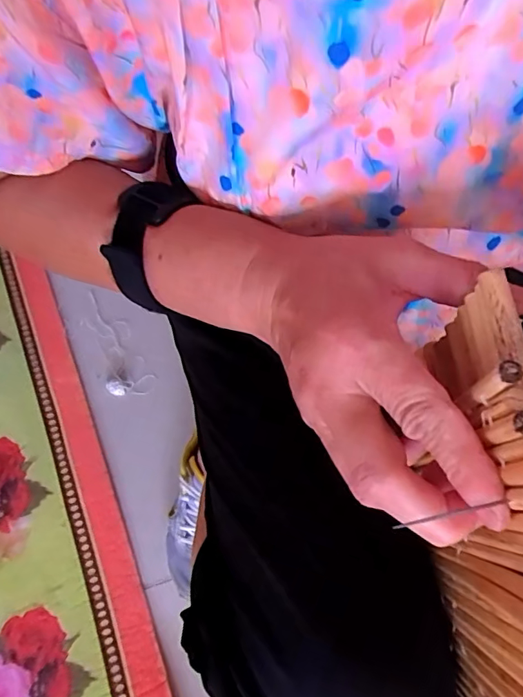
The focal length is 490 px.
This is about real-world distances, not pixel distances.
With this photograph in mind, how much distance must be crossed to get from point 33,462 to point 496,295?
0.65 meters

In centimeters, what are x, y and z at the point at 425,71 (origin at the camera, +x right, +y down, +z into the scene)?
(6.4, -10.7, 19.3)

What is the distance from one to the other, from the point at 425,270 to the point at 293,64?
9.5cm

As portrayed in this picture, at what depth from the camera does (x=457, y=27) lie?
6.96 inches

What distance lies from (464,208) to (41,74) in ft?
0.70

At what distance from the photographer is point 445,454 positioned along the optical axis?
0.16 meters

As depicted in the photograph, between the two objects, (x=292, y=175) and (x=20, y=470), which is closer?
(x=292, y=175)

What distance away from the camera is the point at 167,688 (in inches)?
21.87

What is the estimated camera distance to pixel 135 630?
589 mm

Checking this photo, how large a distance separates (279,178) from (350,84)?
2.30 inches

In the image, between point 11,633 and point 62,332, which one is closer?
point 11,633

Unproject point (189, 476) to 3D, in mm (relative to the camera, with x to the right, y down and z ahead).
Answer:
(-83, 149, 569)

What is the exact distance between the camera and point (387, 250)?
0.683ft

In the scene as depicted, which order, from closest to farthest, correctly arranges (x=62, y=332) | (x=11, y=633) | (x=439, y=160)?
(x=439, y=160), (x=11, y=633), (x=62, y=332)

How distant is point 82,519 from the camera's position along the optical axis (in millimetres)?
634

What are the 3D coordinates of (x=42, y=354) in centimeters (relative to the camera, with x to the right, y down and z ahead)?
(-31.2, 1.0, 71.9)

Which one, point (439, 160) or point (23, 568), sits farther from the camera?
point (23, 568)

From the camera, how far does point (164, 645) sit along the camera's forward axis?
1.925 feet

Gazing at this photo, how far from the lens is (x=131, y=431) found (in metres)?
0.68

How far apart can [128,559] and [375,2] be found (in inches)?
24.87

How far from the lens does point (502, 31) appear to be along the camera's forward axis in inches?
7.09

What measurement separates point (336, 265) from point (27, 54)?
0.563 ft

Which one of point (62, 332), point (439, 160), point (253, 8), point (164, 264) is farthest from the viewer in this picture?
point (62, 332)
